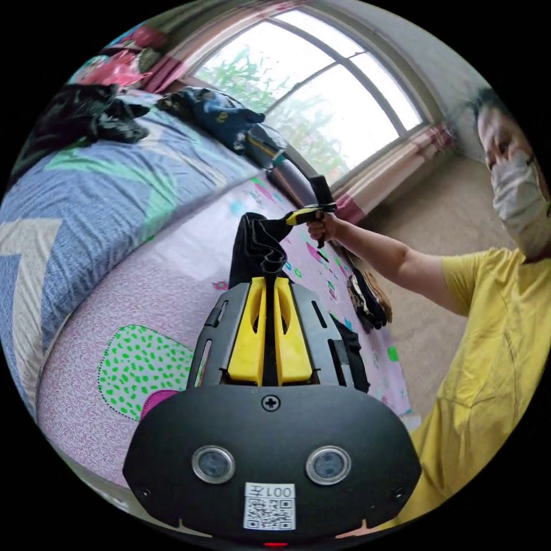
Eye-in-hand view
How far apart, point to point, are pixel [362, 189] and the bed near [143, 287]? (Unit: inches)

Roughly 78in

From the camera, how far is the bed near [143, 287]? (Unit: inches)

Roughly 8in

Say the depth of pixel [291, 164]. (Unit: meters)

Roughly 1.26m

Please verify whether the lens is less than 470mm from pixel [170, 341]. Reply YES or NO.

YES

